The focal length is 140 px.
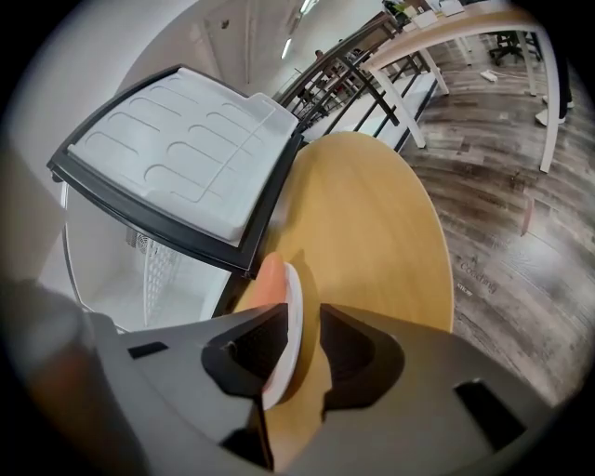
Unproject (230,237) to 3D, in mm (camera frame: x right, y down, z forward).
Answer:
(-105, 1, 196)

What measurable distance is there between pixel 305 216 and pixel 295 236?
3.6cm

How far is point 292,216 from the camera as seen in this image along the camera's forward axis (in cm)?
25.0

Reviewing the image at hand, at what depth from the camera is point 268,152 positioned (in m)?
0.249

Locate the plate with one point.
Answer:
(290, 310)

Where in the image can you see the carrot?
[271, 279]

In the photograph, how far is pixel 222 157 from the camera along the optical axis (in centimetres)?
20.1

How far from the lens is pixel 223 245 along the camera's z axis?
0.196 m

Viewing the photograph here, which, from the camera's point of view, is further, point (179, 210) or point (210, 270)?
point (210, 270)

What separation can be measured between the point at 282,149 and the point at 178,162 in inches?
7.73

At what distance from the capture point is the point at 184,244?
163mm

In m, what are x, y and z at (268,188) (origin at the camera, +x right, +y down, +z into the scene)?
(-0.060, -0.090, 0.248)

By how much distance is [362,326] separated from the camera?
0.223ft

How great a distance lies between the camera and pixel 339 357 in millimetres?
79

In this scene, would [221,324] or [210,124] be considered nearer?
[221,324]

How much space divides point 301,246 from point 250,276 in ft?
0.351

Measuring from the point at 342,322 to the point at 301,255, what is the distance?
115 mm

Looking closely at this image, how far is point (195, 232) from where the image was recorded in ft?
0.566

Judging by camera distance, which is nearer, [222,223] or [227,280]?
[222,223]
